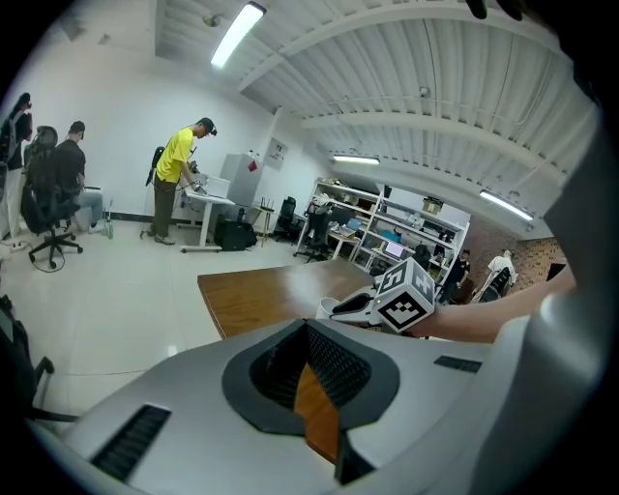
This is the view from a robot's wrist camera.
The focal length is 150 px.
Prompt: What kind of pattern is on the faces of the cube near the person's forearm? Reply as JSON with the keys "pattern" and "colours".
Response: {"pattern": "square blocky marker, like a fiducial tag", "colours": ["black", "white"]}

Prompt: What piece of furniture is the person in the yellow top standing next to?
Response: The person in the yellow top is standing next to a white desk.

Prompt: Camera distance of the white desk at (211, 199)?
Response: roughly 153 cm

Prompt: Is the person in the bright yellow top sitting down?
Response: No, they're standing.

